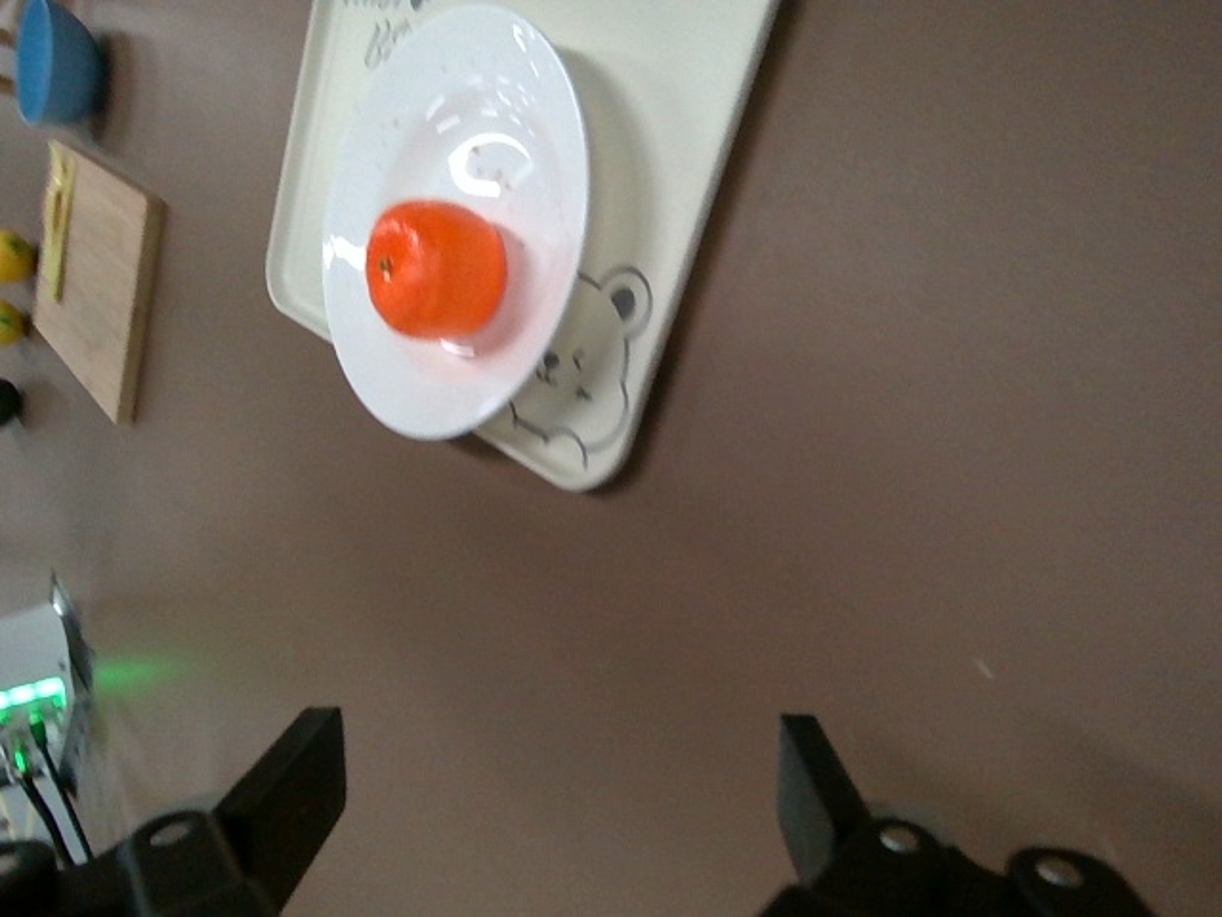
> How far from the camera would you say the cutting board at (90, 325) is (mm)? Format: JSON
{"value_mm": 826}
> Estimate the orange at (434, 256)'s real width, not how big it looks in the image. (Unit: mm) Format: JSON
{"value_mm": 73}
